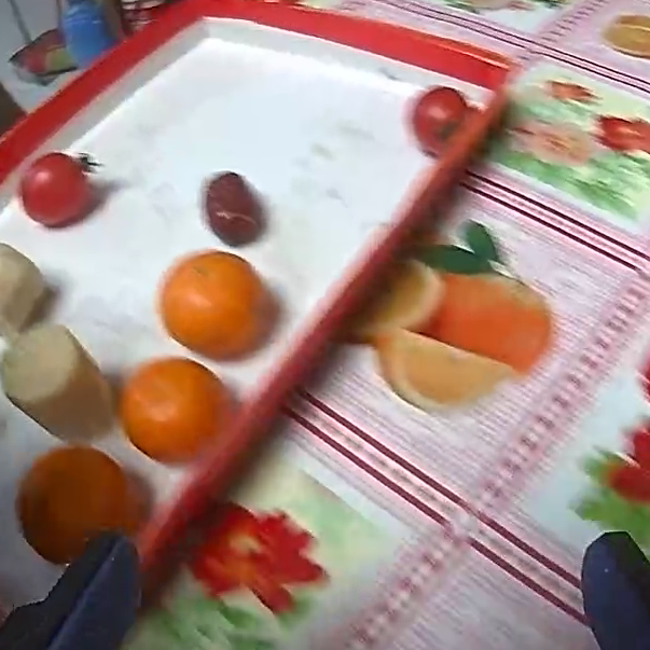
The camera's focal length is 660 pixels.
Query: Moving your eyes upward from the bottom of the picture, which do you hit first: the red tomato located at <56, 193> or the orange located at <218, 309>?
Result: the orange
Query: Tracing a straight line with your finger from the red tomato located at <56, 193> toward the orange located at <218, 309>, do you move right or left?
Result: right
Query: If the red tomato located at <56, 193> were moved slightly rightward in the frame, would it get farther from the orange located at <218, 309> in the image?
Result: no
Query: In a Cartesian frame with y pointing up over the image, would subtracting the y of the red tomato located at <56, 193> from the y of the orange located at <218, 309> give a negative or positive number?
Result: negative
